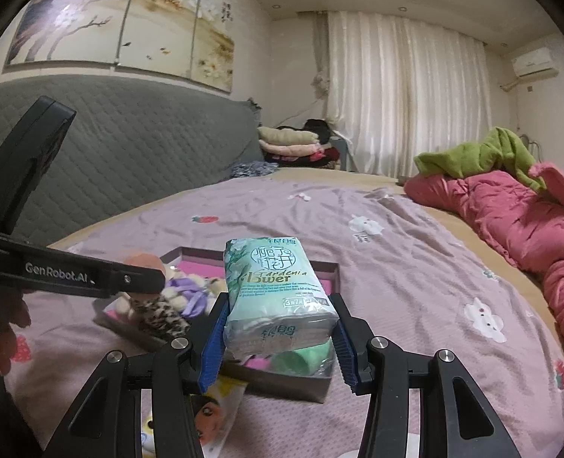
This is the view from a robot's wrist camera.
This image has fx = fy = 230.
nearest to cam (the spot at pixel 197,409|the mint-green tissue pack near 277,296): the mint-green tissue pack near 277,296
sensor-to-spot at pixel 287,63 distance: 245.8 centimeters
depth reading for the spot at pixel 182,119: 99.6 centimeters
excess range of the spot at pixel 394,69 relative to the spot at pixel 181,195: 121.1 centimeters
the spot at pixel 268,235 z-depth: 52.2 centimeters
